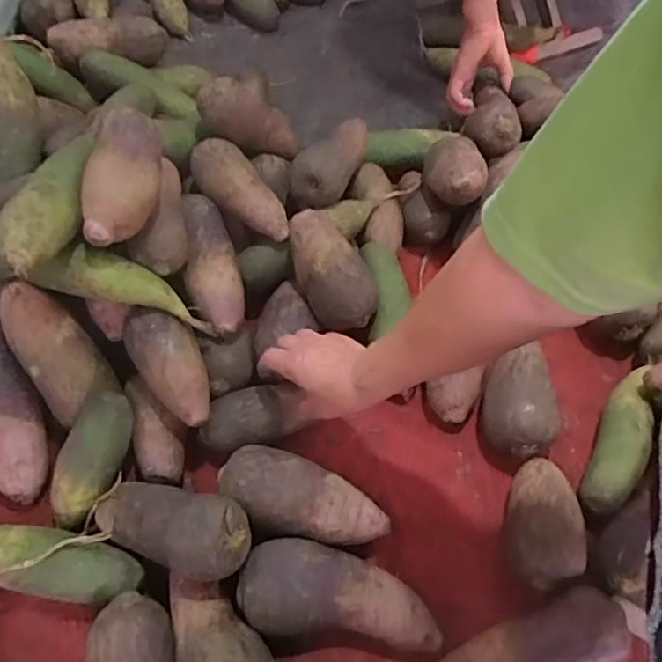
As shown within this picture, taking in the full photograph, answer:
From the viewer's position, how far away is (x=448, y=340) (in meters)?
0.40

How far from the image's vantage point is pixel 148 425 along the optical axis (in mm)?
593

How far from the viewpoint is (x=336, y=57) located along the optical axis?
101.0 centimetres

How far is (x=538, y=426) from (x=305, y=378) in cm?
24.3

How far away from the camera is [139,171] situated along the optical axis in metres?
0.55

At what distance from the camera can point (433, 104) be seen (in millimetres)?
993

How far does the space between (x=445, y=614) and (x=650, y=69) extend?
48.0cm

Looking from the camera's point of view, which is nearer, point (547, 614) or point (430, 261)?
point (547, 614)

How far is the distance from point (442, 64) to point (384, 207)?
0.41m

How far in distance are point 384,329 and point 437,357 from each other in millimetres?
250

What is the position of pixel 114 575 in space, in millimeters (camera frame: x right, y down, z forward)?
(-193, 218, 514)

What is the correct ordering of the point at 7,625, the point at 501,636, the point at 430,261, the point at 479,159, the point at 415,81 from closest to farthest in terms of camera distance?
1. the point at 501,636
2. the point at 7,625
3. the point at 479,159
4. the point at 430,261
5. the point at 415,81

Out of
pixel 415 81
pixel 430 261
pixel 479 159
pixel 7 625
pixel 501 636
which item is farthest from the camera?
pixel 415 81

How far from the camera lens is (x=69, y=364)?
0.58 m

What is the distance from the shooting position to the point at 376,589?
0.51m

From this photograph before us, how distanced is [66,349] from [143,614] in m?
0.26

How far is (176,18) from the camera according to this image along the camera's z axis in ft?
3.45

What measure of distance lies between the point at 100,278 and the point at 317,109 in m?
0.52

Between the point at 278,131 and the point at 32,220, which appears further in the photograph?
the point at 278,131

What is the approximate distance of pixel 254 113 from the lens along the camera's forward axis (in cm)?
71.3

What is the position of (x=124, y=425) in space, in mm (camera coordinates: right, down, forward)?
(-205, 94, 579)

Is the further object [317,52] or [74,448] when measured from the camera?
[317,52]

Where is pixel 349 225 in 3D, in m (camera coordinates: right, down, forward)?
(0.023, -0.129, 0.730)
